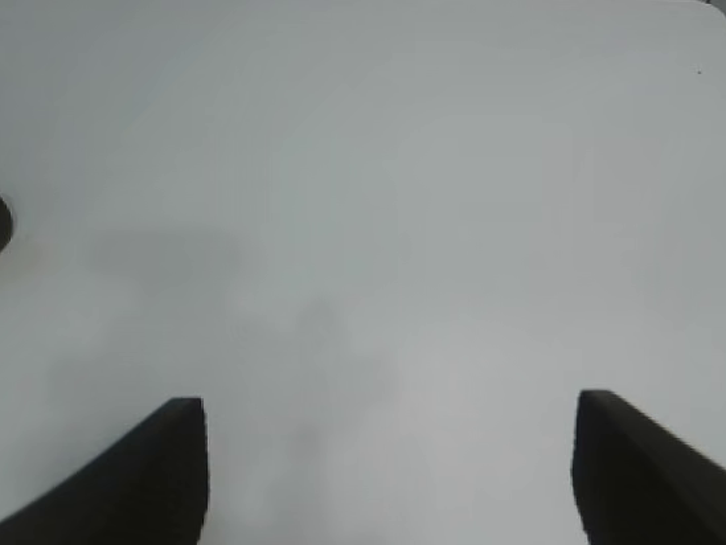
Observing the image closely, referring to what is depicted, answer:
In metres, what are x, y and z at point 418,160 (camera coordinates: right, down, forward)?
(0.040, -0.081, 0.480)

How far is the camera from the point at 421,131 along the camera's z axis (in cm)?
49.6

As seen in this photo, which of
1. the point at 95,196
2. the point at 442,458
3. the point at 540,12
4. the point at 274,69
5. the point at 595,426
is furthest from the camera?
the point at 540,12

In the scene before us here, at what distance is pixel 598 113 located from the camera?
511mm

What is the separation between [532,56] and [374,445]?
35.8cm

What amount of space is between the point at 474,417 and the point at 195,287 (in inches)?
7.35

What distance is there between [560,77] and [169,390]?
0.384 meters

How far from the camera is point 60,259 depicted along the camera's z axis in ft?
1.395

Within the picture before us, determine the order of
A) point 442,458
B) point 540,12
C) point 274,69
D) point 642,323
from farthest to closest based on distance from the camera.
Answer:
point 540,12, point 274,69, point 642,323, point 442,458

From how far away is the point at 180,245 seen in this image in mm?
433

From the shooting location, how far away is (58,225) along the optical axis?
1.443 feet

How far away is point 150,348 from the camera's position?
0.391 meters

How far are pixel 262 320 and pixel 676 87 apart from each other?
381 mm

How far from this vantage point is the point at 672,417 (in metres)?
0.372

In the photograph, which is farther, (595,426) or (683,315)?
(683,315)

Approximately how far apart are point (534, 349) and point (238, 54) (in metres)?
0.337

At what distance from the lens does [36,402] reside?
14.62 inches

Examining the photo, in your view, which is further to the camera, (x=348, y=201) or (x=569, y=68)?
(x=569, y=68)

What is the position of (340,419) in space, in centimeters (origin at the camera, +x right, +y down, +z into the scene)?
(-1.2, 8.2, 36.8)

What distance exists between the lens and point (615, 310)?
1.348 feet

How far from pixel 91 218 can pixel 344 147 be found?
0.592ft

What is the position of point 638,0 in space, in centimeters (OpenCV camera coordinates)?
(24.6, -24.3, 59.0)

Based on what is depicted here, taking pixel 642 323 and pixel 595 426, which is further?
pixel 642 323
